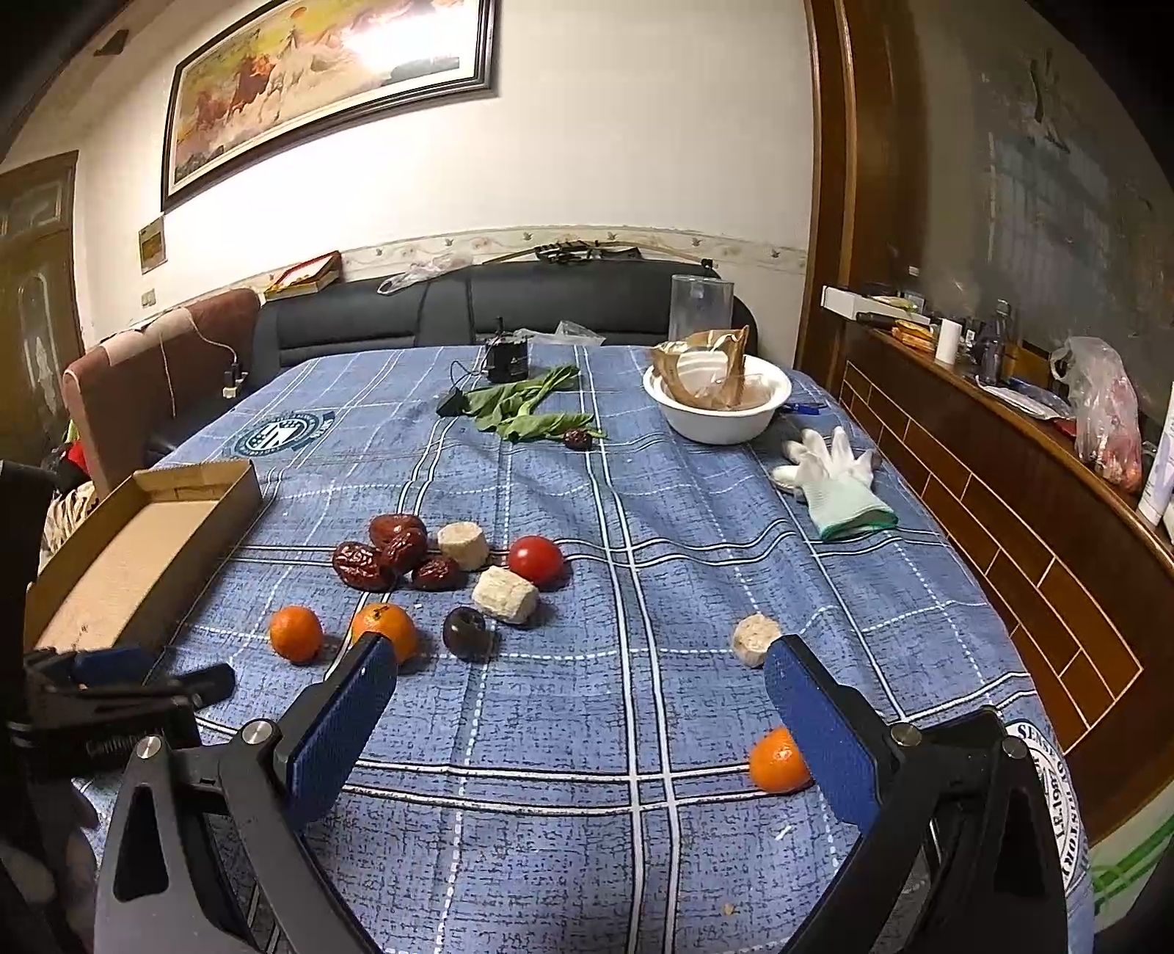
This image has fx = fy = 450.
(1) A tool is carried from the red tomato seen at (536, 558) straight over to the white glove. Does it head right or left in the picture?
Solution: right
(2) If a tape measure were stretched from the white glove to the red tomato seen at (536, 558), which way would it unroll in the image, right or left?
Solution: left
(3) If the robot visits the lone pale cake first and then the dark plum, which way does it travel between them, left or right?
Solution: left
(4) Seen by the camera, which item is not farther left, the lone pale cake or the dark plum?
Solution: the lone pale cake
(5) A caption banner slides in from one edge of the photo. From which edge, top or bottom, must it come to cover the white glove before the dark plum?
Solution: top
